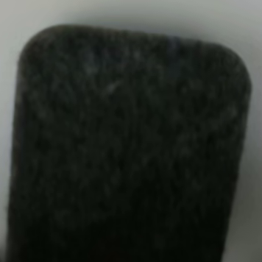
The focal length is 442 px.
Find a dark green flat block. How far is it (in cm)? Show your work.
Position in the image: (127, 153)
Edge pixels: (11, 179), (233, 194)
Size in the image = sqrt((233 - 11)^2 + (194 - 179)^2) = 223 px
True size ≈ 5.6 cm
Depth = focal length * true size / size in the image = 442 * 5.6 / 223 = 11.1 cm
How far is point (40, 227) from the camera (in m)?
0.112
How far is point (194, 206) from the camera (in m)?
0.111
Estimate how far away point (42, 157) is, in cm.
10.8
